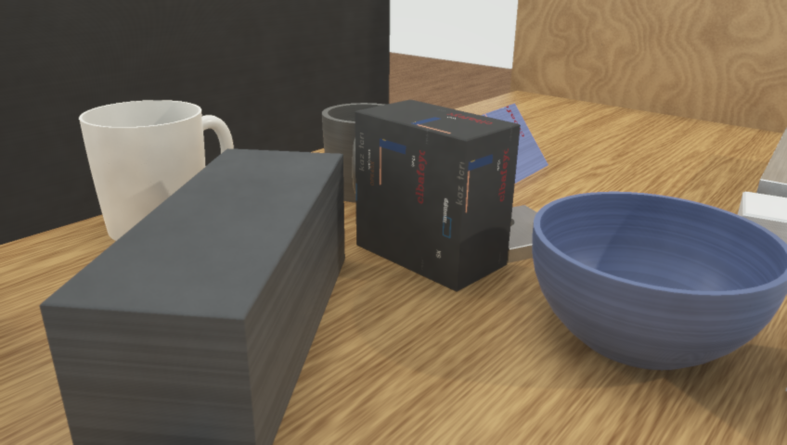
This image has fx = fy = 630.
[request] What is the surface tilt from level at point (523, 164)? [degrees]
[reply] 52°
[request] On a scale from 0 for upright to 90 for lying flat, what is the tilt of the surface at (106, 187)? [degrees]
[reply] 4°
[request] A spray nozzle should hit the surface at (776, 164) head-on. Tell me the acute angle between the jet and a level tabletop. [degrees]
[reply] 90°
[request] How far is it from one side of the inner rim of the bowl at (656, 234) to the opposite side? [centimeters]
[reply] 12.0 cm
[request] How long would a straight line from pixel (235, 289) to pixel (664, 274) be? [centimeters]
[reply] 26.7 cm
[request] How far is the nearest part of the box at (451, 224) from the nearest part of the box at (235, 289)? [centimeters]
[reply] 2.1 cm
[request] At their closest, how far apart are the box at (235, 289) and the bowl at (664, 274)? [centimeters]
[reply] 11.5 cm
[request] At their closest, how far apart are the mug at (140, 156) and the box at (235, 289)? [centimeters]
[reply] 4.4 cm
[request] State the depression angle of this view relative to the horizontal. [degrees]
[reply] 23°
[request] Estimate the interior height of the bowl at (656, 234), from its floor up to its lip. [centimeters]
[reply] 5.4 cm
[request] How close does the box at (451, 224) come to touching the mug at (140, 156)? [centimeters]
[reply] 11.6 cm
